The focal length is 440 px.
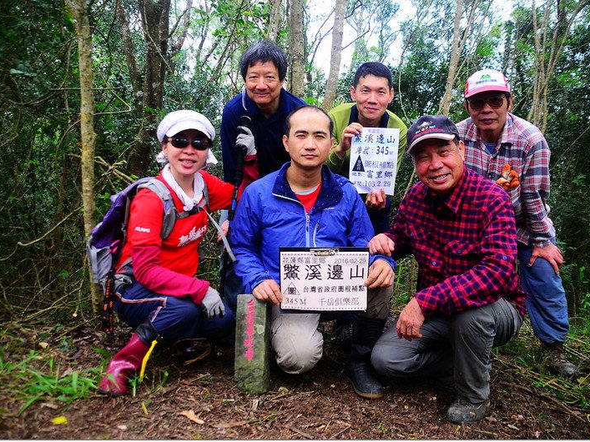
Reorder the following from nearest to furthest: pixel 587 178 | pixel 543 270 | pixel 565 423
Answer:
pixel 565 423 < pixel 543 270 < pixel 587 178

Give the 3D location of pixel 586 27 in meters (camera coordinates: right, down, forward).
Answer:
(5.98, -3.96, 9.06)

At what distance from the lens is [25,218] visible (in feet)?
12.1

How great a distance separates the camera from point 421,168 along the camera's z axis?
303cm

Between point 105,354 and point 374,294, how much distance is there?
1982 millimetres

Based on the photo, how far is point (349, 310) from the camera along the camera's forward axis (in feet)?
10.0

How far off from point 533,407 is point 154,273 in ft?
9.11

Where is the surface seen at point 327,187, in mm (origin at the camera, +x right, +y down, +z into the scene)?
(244, -254, 3292)

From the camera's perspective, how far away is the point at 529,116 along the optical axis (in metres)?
8.60

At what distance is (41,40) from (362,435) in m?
3.68

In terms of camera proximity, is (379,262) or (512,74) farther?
(512,74)

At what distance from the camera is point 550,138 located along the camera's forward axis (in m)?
9.61

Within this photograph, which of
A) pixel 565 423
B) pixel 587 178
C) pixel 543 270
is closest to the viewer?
pixel 565 423

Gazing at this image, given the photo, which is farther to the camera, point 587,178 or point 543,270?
point 587,178

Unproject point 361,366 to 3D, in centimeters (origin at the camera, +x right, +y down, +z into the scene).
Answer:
(49, 107, 324)

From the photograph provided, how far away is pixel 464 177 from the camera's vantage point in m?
3.00

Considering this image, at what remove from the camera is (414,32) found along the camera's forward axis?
1447 centimetres

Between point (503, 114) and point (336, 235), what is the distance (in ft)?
5.55

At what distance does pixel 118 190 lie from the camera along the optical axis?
14.2ft

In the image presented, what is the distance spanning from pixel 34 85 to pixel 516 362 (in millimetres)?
4522

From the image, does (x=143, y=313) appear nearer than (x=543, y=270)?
Yes

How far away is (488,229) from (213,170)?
5.05m

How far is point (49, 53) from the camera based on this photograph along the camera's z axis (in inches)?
138
